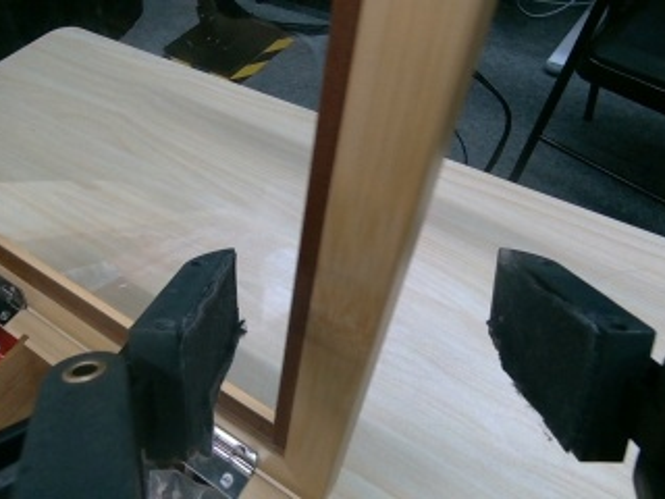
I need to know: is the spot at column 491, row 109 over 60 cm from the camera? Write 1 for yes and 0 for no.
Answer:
1
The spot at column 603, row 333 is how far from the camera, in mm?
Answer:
66
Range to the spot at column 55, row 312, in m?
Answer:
0.199
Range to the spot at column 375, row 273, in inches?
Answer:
3.8
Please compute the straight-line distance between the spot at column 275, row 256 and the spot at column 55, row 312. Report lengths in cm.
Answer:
14.3
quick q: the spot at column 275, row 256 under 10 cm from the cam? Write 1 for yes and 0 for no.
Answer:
0
